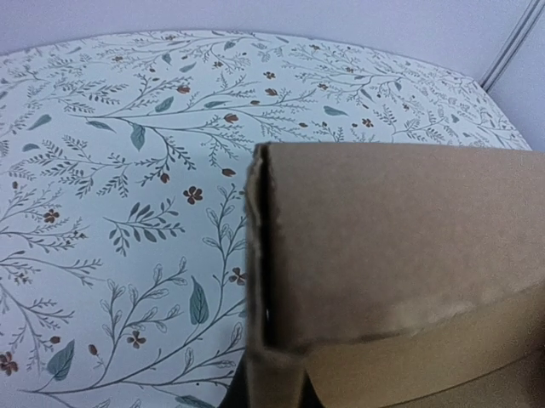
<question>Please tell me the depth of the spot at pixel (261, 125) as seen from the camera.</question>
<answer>Around 303 mm</answer>
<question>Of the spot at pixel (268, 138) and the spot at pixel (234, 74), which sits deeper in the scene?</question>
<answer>The spot at pixel (234, 74)</answer>
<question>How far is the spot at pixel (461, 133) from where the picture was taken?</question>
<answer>Around 402 mm</answer>
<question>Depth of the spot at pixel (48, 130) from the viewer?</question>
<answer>Around 245 mm</answer>
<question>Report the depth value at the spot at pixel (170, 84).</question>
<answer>Around 316 mm</answer>
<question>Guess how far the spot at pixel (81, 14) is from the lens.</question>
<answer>Around 323 mm</answer>
